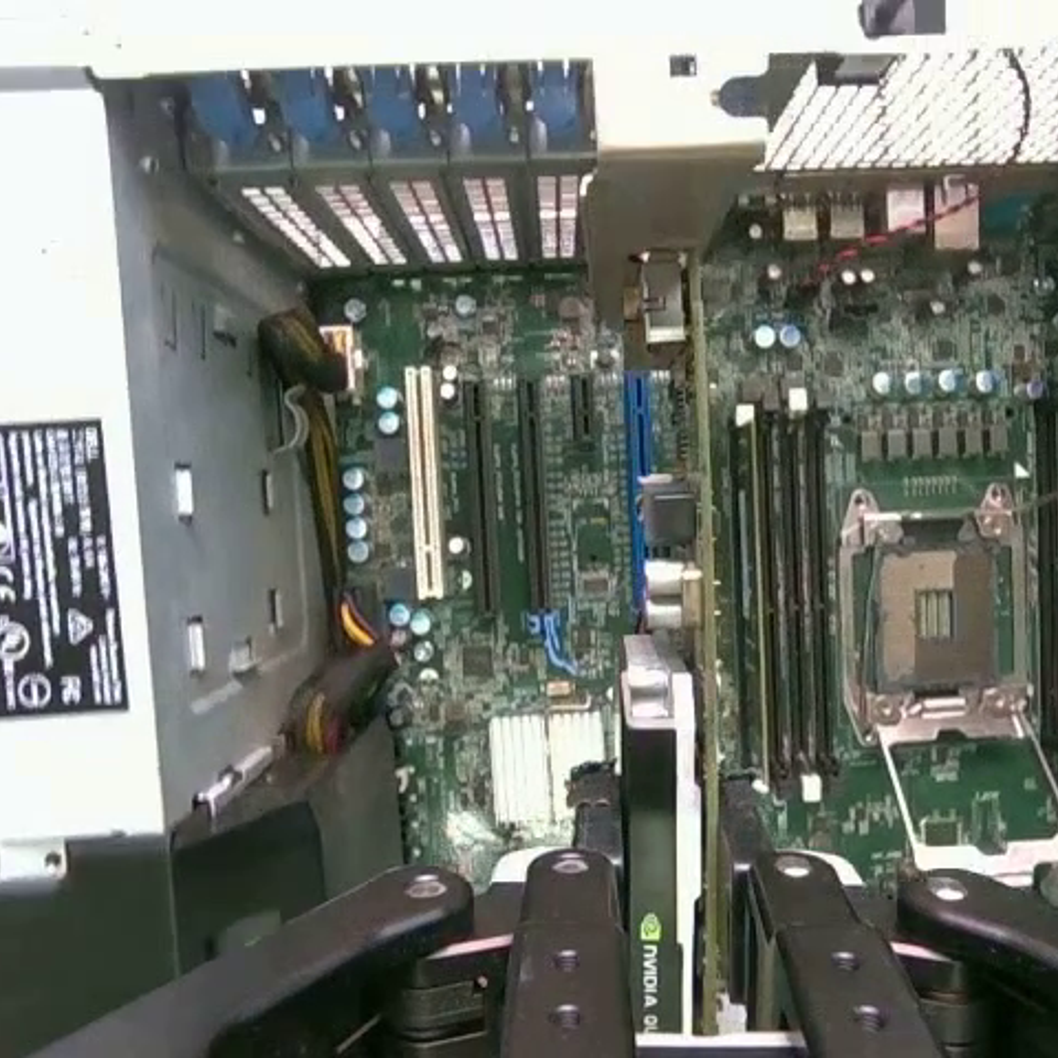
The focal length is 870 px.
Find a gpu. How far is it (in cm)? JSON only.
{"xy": [662, 882], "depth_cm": 13.3}
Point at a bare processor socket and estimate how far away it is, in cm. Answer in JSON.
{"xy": [937, 607], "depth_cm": 34.8}
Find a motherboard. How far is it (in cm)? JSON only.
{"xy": [508, 728], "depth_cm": 33.8}
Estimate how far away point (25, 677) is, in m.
0.189
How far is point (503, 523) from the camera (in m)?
0.337
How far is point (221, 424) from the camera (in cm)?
24.3
